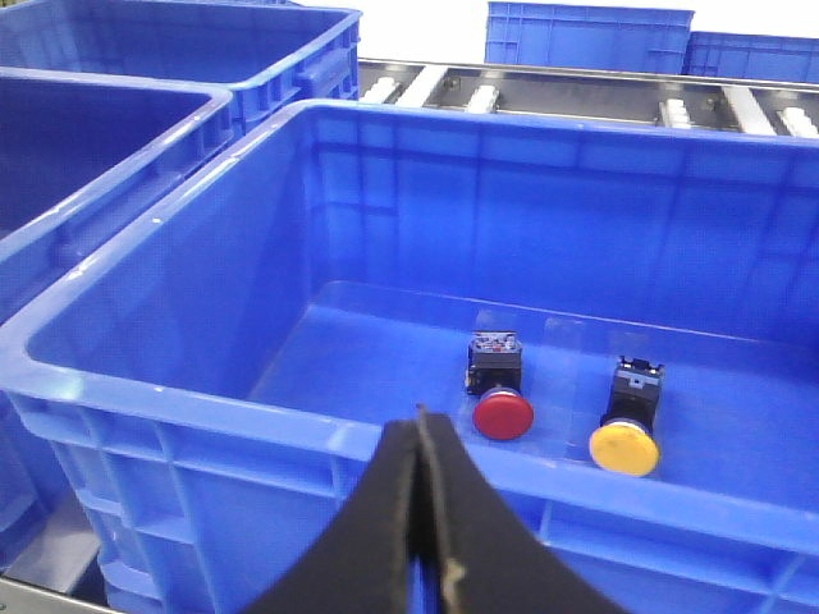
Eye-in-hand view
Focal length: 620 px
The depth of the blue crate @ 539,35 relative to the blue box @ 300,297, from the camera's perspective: farther.
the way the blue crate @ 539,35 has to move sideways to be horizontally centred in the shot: left.
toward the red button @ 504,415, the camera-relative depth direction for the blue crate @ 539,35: closer
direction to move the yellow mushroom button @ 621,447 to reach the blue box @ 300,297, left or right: left
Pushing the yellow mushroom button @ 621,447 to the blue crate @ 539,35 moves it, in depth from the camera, farther
